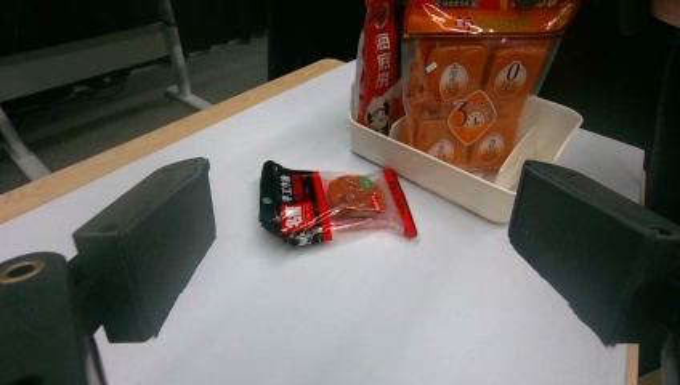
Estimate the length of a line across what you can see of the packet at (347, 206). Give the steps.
Real span ≈ 15.2 cm
Edge pixels: (260, 201), (409, 211)
Span in the image = √((409 − 260)² + (211 − 201)²) = 149 px
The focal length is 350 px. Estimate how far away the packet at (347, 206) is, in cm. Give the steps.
Distance from the camera = focal length × real span / span in the image = 350 × 15.2 / 149 = 35.7 cm
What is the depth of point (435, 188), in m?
0.392
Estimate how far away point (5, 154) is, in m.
1.430
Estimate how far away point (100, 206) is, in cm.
35.1
